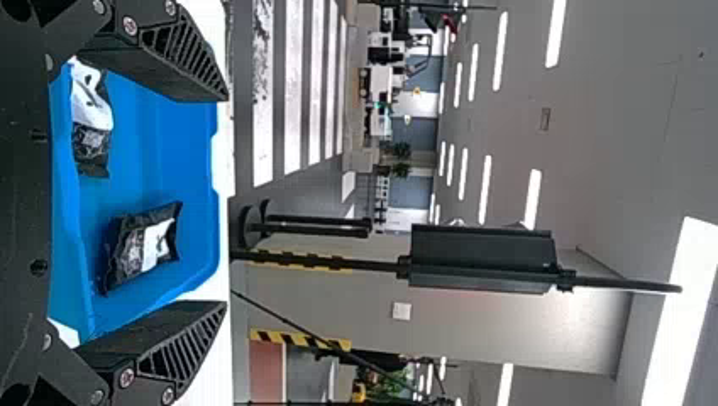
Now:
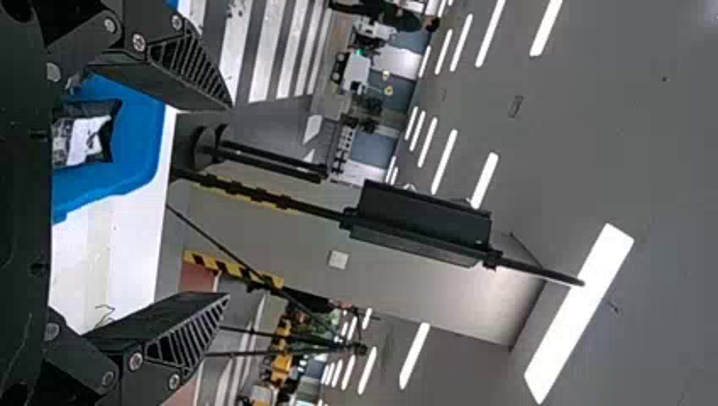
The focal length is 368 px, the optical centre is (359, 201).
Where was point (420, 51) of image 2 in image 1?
[435, 89]
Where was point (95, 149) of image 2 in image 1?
[164, 251]
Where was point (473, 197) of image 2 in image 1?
[525, 219]
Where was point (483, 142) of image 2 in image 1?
[521, 162]
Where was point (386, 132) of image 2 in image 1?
[420, 173]
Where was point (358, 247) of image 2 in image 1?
[419, 295]
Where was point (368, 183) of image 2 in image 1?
[415, 227]
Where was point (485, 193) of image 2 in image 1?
[536, 213]
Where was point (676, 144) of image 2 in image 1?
out of view
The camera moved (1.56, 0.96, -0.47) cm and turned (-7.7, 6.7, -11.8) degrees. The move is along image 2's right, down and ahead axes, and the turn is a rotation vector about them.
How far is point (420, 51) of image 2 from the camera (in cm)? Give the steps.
Match in image 1: (435, 89)
Lens distortion: small
With the camera's turn undone = (435, 89) rotated by (7.7, -6.7, 11.8) degrees = (421, 50)
Shift in x = 421 - 420 = 1 px, too small to triangulate
Estimated depth ~ 1040.9 cm
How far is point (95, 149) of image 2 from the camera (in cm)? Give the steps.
Match in image 1: (164, 251)
Lens distortion: small
With the camera's turn undone = (164, 251) rotated by (7.7, -6.7, 11.8) degrees = (104, 155)
Shift in x = 104 - 95 = 9 px, too small to triangulate
Estimated depth ~ 45.1 cm
